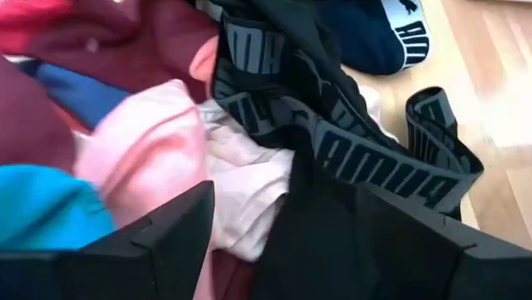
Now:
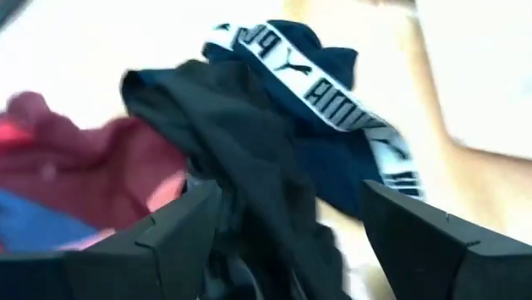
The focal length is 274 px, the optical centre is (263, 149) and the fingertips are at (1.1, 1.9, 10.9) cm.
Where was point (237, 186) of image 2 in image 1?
[279, 26]
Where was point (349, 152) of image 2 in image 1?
[363, 10]
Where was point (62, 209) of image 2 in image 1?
[111, 80]
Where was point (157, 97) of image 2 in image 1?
out of view
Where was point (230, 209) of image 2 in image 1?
[270, 54]
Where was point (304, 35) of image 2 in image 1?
out of view
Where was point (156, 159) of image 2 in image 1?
[188, 28]
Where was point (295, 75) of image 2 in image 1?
out of view
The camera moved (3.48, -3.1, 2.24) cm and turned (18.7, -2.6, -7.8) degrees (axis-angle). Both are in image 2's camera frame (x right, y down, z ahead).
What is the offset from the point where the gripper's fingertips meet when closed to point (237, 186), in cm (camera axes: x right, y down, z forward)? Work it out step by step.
Match in image 1: (279, 26)
Lens distortion: small
Corrected for the turn = (279, 26) rotated by (-18.7, 2.6, 7.8) degrees = (299, 126)
Shift in x = 299 − 237 = 62 px
Pixels from centre = 299 − 263 = 36 px
Depth = (focal length × move right − pixels from centre × move ahead) ÷ shift = (274 × 3.48 − 36 × 2.24) ÷ 62 = (953.52 − 80.64) ÷ 62 = 872.88 ÷ 62 = 14.1 cm
Right of the camera = (x − centre x) × depth ÷ focal length = (237 − 263) × 14.1 ÷ 274 = -1.3 cm
Down from the camera = (y − centre y) × depth ÷ focal length = (186 − 149) × 14.1 ÷ 274 = 1.9 cm
Offset = (right, down, depth) − fingertips = (-1.3, 1.9, 14.1) − (1.1, 1.9, 10.9) = (-2.4, 0.0, 3.2) cm
Between the fingers? no
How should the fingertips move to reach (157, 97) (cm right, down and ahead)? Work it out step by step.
Match in image 1: out of view, so can't triangulate
Depth ≈ 17.9 cm
Right of the camera = (x − centre x) × depth ÷ focal length = (157 − 263) × 17.9 ÷ 274 = -6.9 cm
Down from the camera = (y − centre y) × depth ÷ focal length = (97 − 149) × 17.9 ÷ 274 = -3.4 cm
Offset = (right, down, depth) − fingertips = (-6.9, -3.4, 17.9) − (1.1, 1.9, 10.9) = (-8.0, -5.3, 7.0) cm
Between the fingers? no
